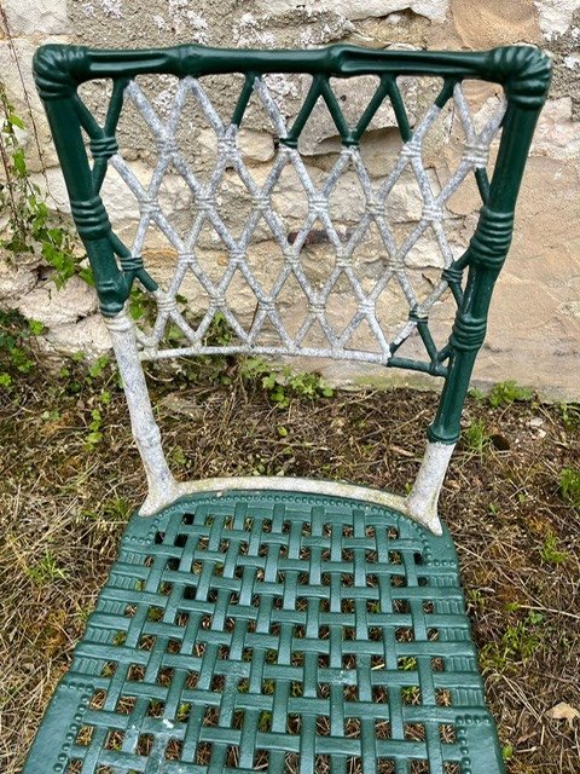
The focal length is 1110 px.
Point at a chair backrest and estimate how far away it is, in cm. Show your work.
Pixel: (277, 234)
Edge pixels: (63, 168), (509, 234)
Size in the image = √((509 − 63)² + (234 − 168)²) = 451 px
Physical size ≈ 40.0 cm
Depth = focal length × physical size / size in the image = 1110 × 40.0 / 451 = 98.4 cm
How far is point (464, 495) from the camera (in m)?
1.32
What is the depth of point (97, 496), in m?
1.33
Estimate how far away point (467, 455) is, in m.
1.36
